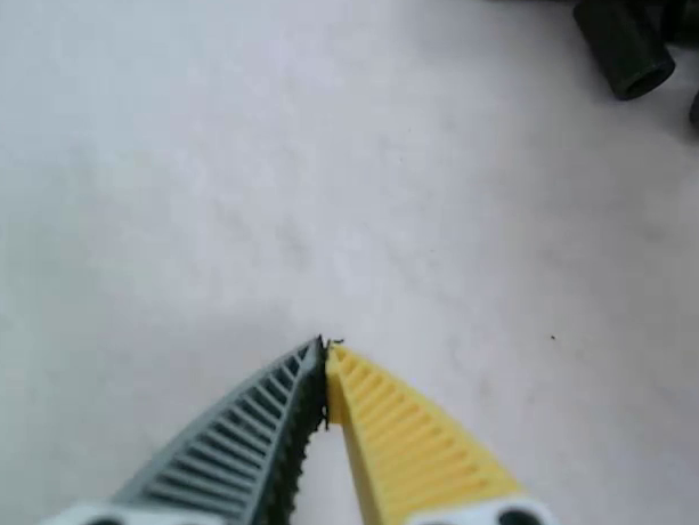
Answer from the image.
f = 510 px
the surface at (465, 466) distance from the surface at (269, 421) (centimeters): 3.8
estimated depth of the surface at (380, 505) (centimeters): 8.3
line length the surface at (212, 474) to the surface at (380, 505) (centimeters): 2.8
